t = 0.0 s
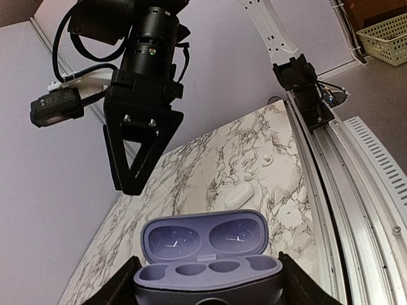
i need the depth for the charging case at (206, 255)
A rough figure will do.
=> I'd say 99 millimetres.
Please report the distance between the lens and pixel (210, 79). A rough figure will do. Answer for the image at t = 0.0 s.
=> It's 731 millimetres away.
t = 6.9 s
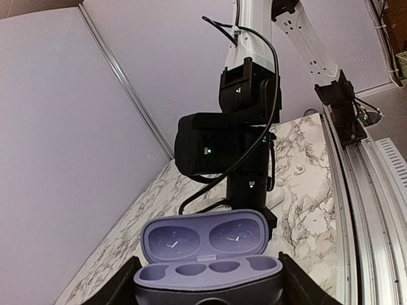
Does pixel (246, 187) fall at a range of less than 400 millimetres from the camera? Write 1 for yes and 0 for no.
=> 1
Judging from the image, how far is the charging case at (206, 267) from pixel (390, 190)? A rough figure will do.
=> Approximately 352 millimetres.
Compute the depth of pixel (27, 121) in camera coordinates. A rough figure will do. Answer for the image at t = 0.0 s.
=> Roughly 583 millimetres from the viewpoint.
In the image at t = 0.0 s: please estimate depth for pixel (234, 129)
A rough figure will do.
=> Close to 688 millimetres.
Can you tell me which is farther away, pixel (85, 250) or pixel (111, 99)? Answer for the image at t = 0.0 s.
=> I'd go with pixel (85, 250).
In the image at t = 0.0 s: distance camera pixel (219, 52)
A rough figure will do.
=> The camera is 668 millimetres from pixel (219, 52).
